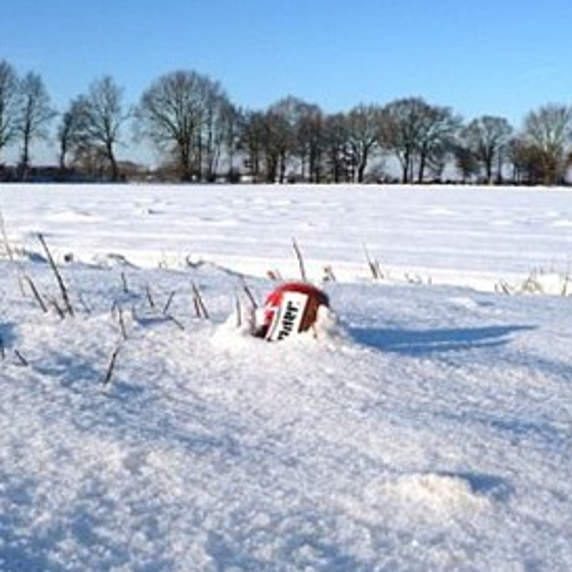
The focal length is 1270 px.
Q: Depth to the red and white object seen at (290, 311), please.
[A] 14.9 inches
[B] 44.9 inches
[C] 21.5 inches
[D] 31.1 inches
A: [B]
